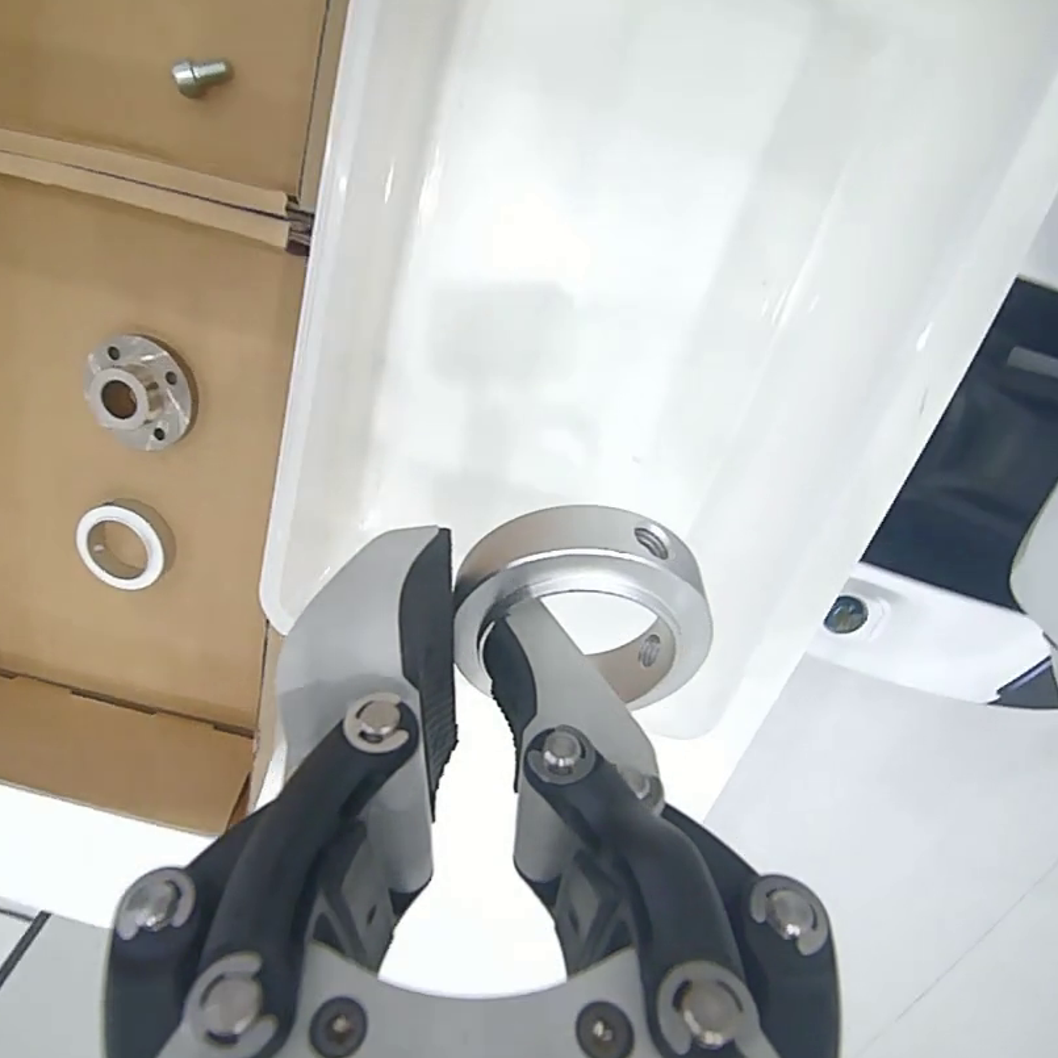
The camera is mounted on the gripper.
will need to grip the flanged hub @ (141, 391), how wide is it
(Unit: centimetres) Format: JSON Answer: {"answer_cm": 5.9}
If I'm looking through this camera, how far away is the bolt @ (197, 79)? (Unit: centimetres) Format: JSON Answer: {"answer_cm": 24.6}
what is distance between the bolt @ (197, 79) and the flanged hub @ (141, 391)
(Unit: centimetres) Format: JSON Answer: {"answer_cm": 13.2}
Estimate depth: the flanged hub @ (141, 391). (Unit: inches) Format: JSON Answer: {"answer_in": 11.6}
